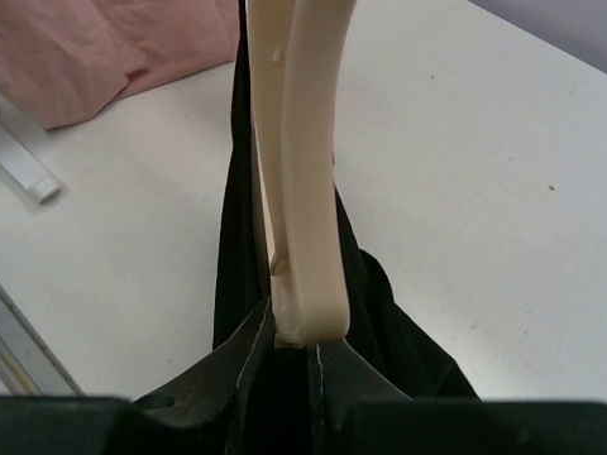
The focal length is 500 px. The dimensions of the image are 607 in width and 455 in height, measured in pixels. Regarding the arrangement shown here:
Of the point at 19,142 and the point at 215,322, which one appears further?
the point at 19,142

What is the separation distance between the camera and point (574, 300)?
460 mm

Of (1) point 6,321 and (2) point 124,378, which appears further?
(1) point 6,321

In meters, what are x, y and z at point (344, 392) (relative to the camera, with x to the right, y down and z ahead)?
(0.007, 0.026, 0.077)

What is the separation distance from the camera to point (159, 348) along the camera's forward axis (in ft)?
1.445

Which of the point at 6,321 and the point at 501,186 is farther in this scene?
the point at 501,186

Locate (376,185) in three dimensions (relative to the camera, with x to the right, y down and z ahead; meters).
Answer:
(0.079, -0.045, 0.538)

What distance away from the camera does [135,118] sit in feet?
1.954

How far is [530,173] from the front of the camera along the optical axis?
1.787 feet

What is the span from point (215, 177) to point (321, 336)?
0.457 metres

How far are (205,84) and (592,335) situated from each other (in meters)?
0.512

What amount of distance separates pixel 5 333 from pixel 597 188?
0.616 meters

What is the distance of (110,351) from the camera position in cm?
44.0

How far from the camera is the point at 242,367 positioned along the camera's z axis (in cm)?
9.0

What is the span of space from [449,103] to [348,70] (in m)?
0.135

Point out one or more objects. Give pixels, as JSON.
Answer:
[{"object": "wooden hanger", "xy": [291, 128]}]

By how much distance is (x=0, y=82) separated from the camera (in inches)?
18.47

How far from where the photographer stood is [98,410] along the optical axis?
3.6cm
